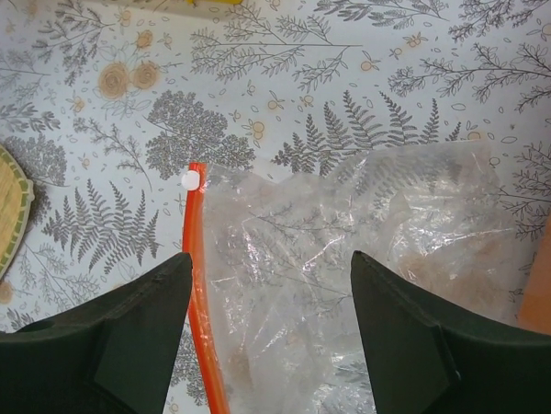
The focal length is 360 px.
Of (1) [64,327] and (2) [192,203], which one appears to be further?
(2) [192,203]

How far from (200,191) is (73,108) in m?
0.236

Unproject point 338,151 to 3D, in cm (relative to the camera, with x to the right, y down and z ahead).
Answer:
(5.5, -4.8, 31.5)

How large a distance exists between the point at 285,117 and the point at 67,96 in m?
0.261

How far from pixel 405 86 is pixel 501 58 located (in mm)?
73

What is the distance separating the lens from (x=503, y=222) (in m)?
0.275

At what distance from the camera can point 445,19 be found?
0.294 meters

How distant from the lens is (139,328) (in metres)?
0.092

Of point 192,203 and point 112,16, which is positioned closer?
point 192,203

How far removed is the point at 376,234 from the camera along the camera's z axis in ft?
0.991

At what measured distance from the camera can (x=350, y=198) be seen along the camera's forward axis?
0.310 metres

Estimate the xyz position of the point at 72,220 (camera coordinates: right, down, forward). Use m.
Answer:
(-0.226, 0.015, 0.398)

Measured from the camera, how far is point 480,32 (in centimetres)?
28.5

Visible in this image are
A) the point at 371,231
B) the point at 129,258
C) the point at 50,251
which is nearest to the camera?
the point at 371,231

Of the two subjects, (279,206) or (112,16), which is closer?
(279,206)

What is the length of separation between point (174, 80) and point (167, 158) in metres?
0.080

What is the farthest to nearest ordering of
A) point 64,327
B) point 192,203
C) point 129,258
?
point 129,258 > point 192,203 > point 64,327

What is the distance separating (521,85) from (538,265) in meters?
0.139

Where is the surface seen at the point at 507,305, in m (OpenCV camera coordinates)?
(0.177, 0.075, 0.271)

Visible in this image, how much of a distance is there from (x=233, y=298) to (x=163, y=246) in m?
0.090

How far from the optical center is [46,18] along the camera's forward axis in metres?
0.422

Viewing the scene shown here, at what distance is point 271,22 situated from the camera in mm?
338

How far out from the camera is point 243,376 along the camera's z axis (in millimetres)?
331
